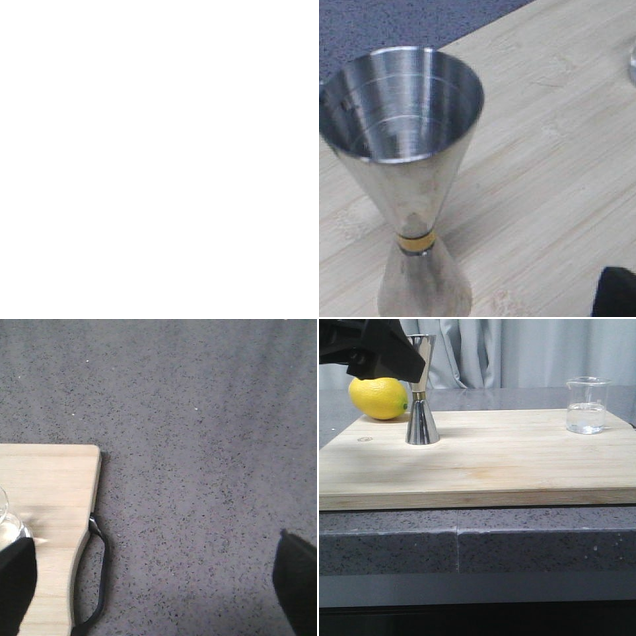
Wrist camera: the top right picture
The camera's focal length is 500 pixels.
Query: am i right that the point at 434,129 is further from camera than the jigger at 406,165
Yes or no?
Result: Yes
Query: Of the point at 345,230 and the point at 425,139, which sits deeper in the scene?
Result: point at 345,230
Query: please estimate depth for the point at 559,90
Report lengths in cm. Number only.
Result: 31.8
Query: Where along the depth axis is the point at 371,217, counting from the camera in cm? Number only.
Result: 24.9
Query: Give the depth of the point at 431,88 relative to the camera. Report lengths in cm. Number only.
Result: 15.2
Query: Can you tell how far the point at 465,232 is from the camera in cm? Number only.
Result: 24.5
